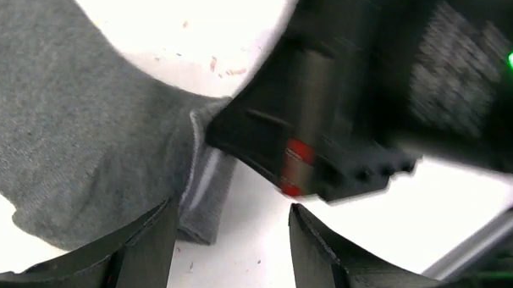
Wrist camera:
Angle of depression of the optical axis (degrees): 62
